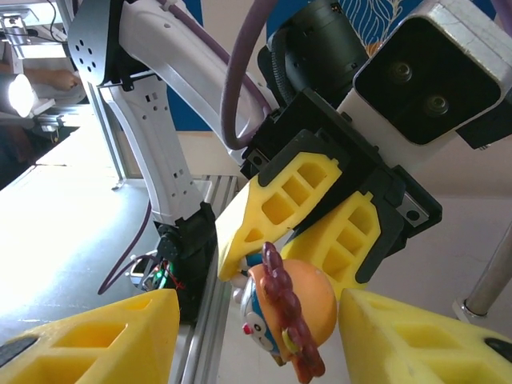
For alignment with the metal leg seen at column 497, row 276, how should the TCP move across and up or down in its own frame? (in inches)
right: 11.1 inches, down: 7.1 inches
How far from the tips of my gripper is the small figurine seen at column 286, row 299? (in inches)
roughly 0.7 inches
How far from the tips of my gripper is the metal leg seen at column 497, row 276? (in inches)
roughly 15.7 inches
